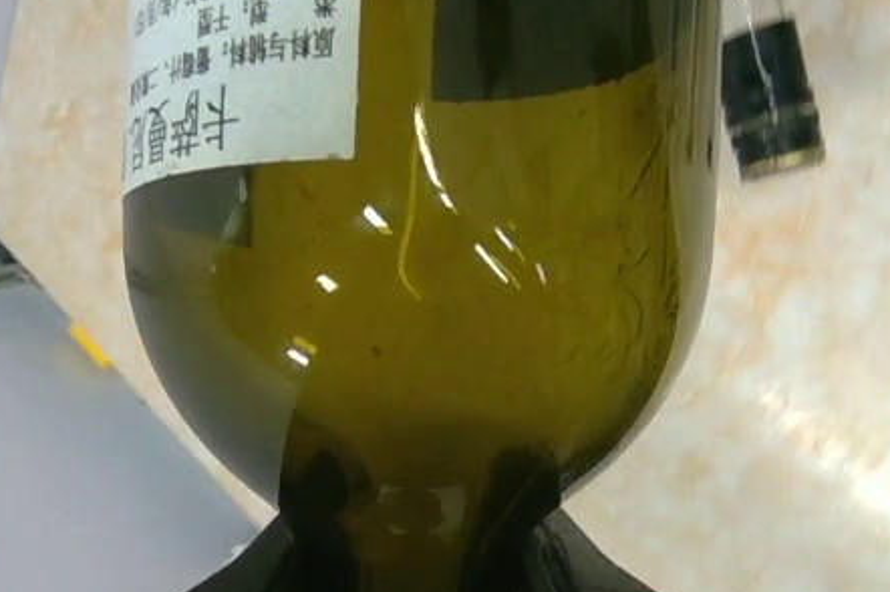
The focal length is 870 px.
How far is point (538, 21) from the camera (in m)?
0.087
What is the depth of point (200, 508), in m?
0.675
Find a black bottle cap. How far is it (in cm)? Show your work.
Location: (774, 129)
Opposite edges: (752, 29), (784, 170)
Size in pixels = √((784 − 752)² + (170 − 29)²) = 145 px
Physical size ≈ 4.7 cm
Depth = focal length × physical size ÷ size in pixels = 870 × 4.7 ÷ 145 = 28.2 cm
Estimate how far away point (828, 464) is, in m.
0.373
